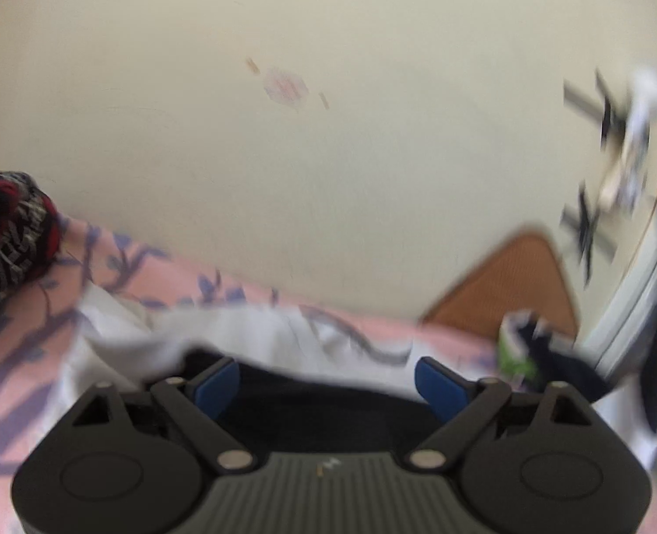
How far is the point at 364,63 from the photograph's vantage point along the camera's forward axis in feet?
0.912

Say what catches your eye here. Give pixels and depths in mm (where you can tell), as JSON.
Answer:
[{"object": "pale cream wall", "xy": [323, 169], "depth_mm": 325}, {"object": "white power strip", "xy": [634, 134]}, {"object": "brown padded panel", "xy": [511, 283], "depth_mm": 418}]

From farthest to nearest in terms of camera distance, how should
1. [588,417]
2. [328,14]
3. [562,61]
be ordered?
[562,61]
[328,14]
[588,417]

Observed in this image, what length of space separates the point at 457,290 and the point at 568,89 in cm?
34.4

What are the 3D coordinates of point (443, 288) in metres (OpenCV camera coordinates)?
(0.155, 0.028, 0.421)

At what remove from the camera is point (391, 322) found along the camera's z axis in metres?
0.415

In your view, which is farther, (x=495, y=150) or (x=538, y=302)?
(x=538, y=302)

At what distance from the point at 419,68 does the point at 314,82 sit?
0.111 meters

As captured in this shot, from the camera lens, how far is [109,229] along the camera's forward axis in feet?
1.001

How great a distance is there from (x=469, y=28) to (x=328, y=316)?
0.379 meters

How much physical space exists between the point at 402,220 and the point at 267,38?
0.809ft

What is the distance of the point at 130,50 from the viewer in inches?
8.83

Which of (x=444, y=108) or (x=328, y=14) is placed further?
(x=444, y=108)

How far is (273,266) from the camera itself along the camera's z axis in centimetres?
36.6

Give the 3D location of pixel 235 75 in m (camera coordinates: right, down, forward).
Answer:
(-0.088, -0.184, 0.264)

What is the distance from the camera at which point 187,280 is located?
1.025 feet

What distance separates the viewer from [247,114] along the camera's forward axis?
28.6 cm

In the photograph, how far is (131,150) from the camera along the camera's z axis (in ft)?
0.905
